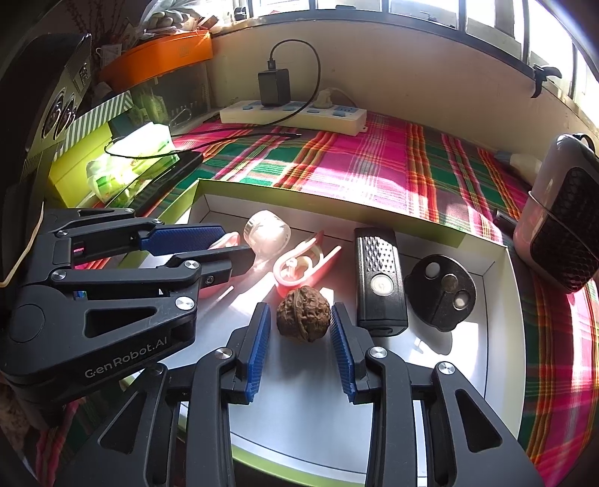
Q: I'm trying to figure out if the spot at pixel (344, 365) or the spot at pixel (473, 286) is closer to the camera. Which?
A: spot at pixel (344, 365)
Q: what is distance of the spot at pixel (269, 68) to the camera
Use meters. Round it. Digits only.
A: 0.30
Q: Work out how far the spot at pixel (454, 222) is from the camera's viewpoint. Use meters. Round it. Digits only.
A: 0.18
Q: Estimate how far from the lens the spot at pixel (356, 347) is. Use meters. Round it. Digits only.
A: 0.08
